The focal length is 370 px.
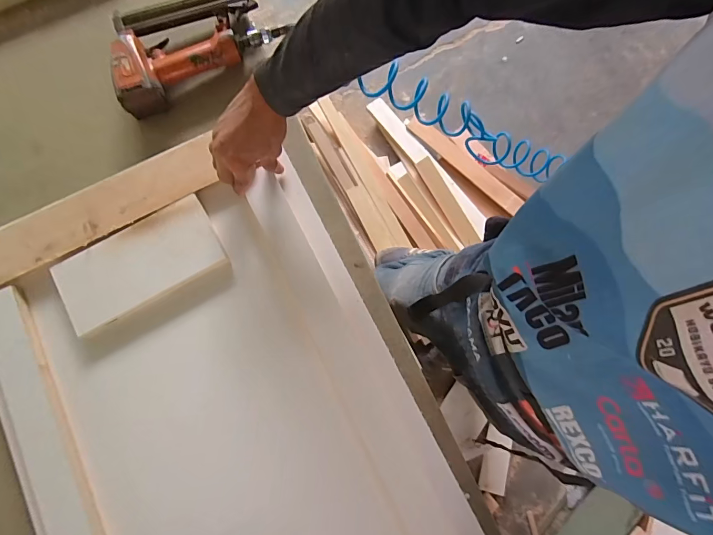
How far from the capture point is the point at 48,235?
539 mm

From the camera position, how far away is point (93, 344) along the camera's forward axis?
509 millimetres

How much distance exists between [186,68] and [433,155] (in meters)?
0.969

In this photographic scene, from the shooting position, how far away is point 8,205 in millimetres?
590

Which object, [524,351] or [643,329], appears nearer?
[643,329]

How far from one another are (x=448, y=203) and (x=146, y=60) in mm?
978

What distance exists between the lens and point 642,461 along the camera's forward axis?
0.952 ft

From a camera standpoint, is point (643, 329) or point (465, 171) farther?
point (465, 171)

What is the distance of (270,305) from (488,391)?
31.0 centimetres

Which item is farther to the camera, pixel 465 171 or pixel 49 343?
pixel 465 171

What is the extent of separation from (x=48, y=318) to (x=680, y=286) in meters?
0.683

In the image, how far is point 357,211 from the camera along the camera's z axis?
1.258m

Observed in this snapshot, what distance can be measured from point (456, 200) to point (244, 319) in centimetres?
100.7

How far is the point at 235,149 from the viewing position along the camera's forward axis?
1.513 ft

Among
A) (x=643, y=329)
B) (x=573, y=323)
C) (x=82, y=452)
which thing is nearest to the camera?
(x=643, y=329)

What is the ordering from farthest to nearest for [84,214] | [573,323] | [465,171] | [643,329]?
[465,171], [84,214], [573,323], [643,329]

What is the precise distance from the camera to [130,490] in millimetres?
473

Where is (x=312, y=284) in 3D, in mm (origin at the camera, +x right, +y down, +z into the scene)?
(-62, 24, 530)

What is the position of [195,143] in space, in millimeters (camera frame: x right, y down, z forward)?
(-234, -180, 562)

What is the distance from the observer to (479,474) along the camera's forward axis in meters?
1.120

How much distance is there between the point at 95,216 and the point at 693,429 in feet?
2.297

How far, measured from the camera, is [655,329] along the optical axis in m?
0.236

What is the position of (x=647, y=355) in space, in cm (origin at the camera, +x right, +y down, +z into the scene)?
(19.6, 5.9, 23.9)
